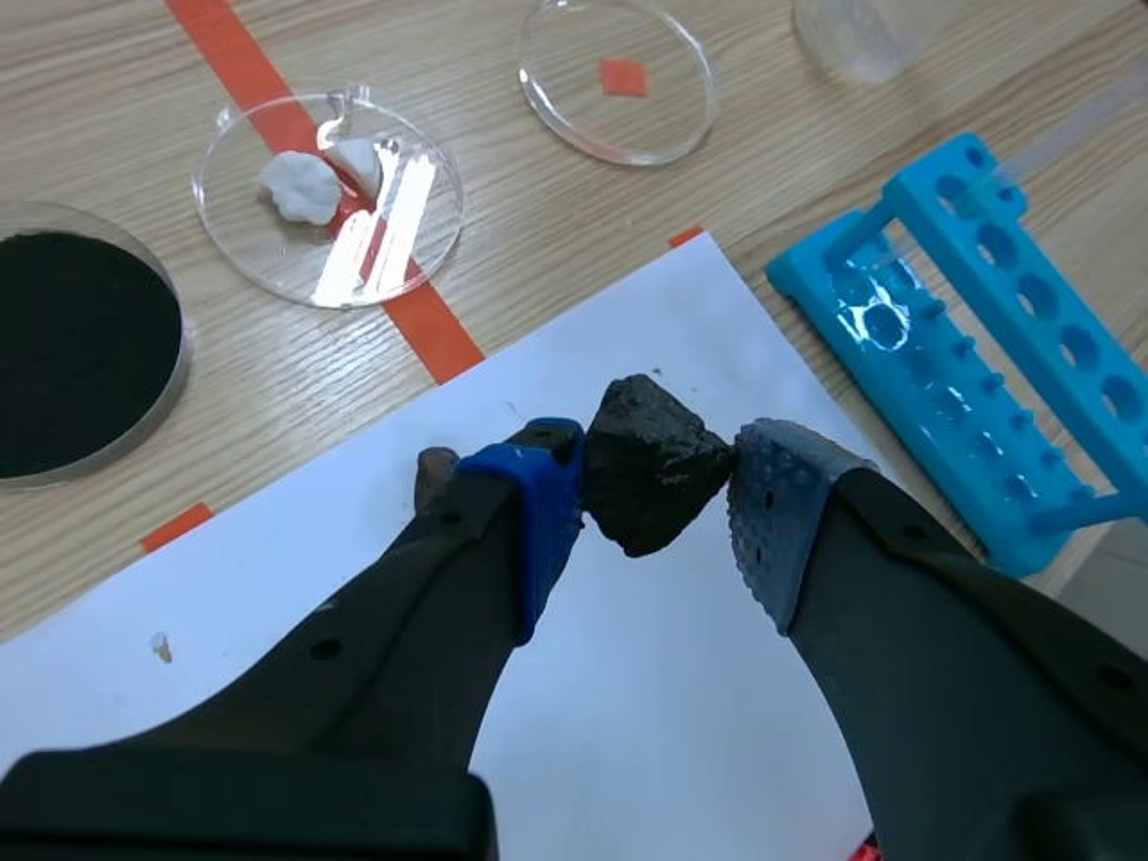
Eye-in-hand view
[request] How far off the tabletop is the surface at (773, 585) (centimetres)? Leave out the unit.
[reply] 11.7
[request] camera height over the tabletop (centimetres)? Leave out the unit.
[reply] 23.0
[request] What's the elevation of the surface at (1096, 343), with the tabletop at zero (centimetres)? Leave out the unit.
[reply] 7.3
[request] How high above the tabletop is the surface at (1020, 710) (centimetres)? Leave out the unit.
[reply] 16.7
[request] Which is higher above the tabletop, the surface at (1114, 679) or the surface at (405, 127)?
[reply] surface at (1114, 679)
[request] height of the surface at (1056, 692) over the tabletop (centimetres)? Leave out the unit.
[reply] 17.2
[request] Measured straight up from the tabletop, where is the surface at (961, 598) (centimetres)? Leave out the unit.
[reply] 16.1
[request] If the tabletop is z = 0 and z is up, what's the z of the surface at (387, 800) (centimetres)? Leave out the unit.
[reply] 17.2
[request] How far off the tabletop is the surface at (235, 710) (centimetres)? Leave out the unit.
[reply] 14.8
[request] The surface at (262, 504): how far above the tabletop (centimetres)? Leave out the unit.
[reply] 0.0
